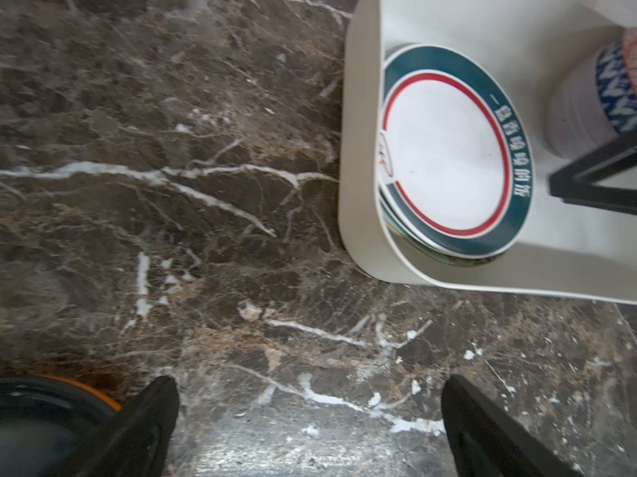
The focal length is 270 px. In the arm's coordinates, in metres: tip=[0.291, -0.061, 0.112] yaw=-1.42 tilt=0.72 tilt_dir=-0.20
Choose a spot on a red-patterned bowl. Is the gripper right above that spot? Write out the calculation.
Red-patterned bowl: pixel (613, 90)
Where the gripper would land: (262, 346)
Gap right in the image ~ 0.296 m
Gap up in the image ~ 0.199 m
Image right, in the arm's axes = (cos(yaw), sin(yaw)) = (cos(-1.42), sin(-1.42)) = (0.150, -0.989)
Image up, in the arm's axes = (-sin(yaw), cos(yaw)) = (0.989, 0.150)
Move = gap right * image right + gap up * image up = 0.296 * (0.150, -0.989) + 0.199 * (0.989, 0.150) = (0.241, -0.263) m
New position = tip + move = (0.291, -0.061) + (0.241, -0.263) = (0.532, -0.324) m
Distance to move = sqrt(0.241**2 + (-0.263)**2) = 0.357 m
Lined up (within 0.02 m)? 0.357 >= 0.02, so no
